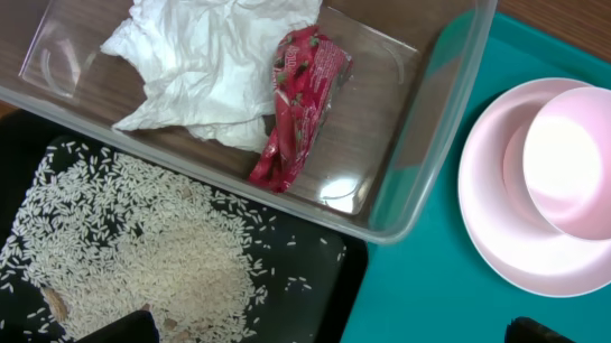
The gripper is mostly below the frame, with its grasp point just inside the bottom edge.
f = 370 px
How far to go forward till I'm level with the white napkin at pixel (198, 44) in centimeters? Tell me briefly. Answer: 21.2 cm forward.
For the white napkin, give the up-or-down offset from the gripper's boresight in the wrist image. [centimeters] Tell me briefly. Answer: It's 6.0 cm up.
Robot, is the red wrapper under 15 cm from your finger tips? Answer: No.
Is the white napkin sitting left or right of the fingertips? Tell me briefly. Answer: I'm going with left.
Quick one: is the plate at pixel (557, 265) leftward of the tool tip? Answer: No.
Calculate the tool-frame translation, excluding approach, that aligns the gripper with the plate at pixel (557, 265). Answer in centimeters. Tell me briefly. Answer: You'd move 20.1 cm right and 12.0 cm down.
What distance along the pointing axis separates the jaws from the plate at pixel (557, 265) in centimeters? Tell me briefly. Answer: Looks like 19.6 cm.
